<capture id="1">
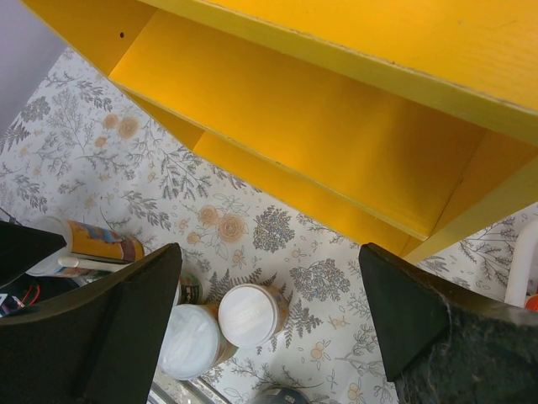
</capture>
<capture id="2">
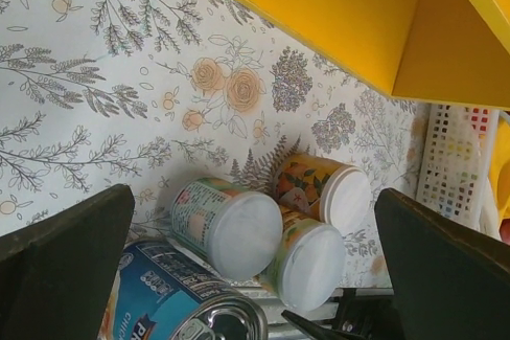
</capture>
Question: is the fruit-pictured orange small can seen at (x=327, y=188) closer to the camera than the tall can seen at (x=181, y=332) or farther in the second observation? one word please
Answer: farther

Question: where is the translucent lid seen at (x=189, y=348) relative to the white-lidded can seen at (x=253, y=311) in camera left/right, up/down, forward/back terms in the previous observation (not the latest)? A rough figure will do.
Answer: left: 66 mm, then down: 38 mm, then back: 6 mm

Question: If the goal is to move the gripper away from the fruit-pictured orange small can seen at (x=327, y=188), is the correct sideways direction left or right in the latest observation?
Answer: left

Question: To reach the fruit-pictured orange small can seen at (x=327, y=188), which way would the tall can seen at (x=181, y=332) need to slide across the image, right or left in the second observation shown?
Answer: right

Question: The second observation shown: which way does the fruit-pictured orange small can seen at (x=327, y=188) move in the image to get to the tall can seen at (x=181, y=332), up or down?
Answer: down

